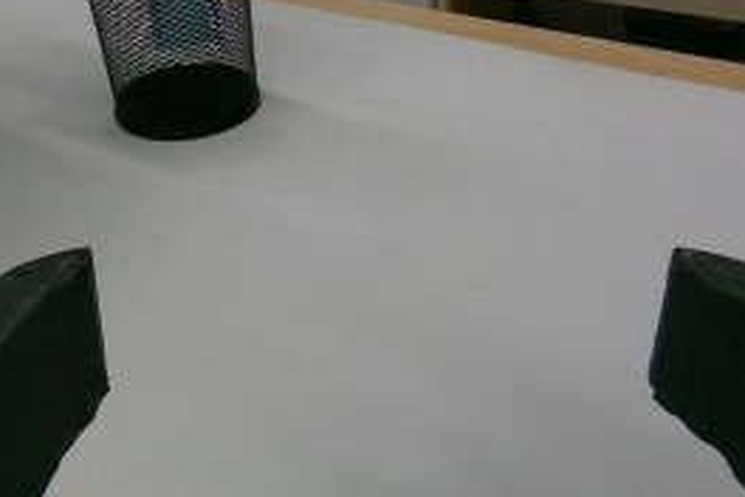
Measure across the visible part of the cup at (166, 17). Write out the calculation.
Real size ~ 7.6 cm
Endpoints: (95, 21), (250, 13)
Size in pixels = sqrt((250 - 95)**2 + (21 - 13)**2) = 155 px
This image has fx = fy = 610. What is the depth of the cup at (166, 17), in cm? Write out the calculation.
Depth = focal length * real size / size in pixels = 610 * 7.6 / 155 = 29.9 cm
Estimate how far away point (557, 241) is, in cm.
25.1
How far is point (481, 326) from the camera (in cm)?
21.6
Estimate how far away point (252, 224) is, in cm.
26.7
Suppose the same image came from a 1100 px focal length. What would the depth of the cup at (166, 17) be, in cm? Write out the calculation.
Depth = focal length * real size / size in pixels = 1100 * 7.6 / 155 = 53.9 cm
